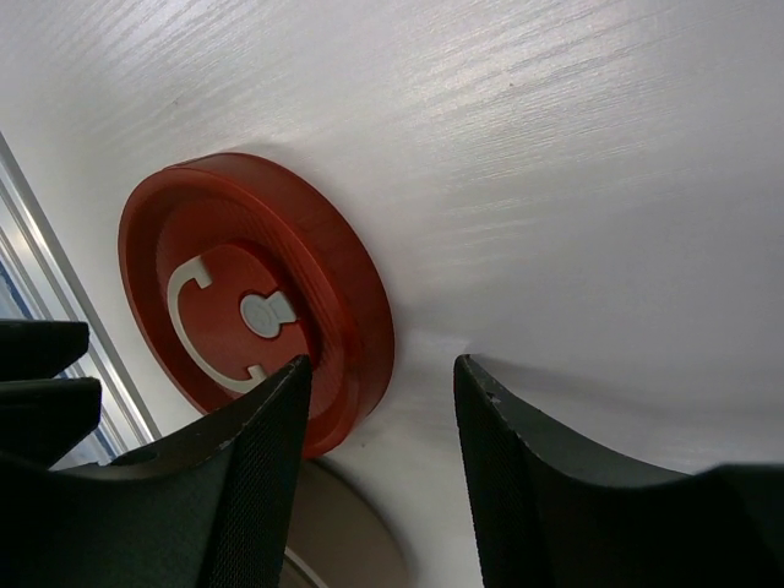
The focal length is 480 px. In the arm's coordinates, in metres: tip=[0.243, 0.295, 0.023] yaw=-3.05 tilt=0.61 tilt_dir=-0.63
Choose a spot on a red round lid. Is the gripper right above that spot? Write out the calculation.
Red round lid: pixel (249, 276)
Going straight down, the gripper lands at: (382, 360)
Error right in the picture ≈ -0.046 m
Error up in the picture ≈ 0.020 m
Picture right, in the arm's axes = (cos(yaw), sin(yaw)) = (cos(-3.05), sin(-3.05)) = (-0.996, -0.091)
Picture up, in the arm's axes = (-sin(yaw), cos(yaw)) = (0.091, -0.996)
Move = error right · picture right + error up · picture up = -0.046 · (-0.996, -0.091) + 0.020 · (0.091, -0.996) = (0.048, -0.016) m
Goal = tip + move = (0.243, 0.295) + (0.048, -0.016) = (0.291, 0.279) m
Distance to move = √(0.048² + (-0.016)²) = 0.051 m
Lined up (within 0.02 m)? 0.051 ≥ 0.02, so no
